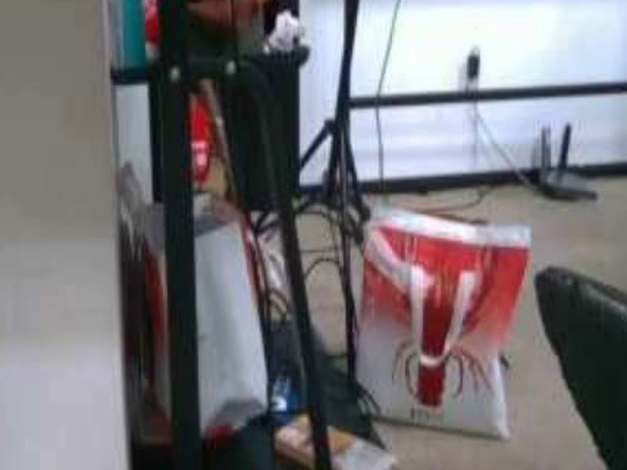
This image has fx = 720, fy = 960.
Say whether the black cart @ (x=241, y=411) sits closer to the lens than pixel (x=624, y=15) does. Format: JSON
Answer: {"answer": true}
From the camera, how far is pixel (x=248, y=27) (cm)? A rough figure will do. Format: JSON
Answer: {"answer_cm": 97}
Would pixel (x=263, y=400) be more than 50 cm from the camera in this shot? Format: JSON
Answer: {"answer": true}
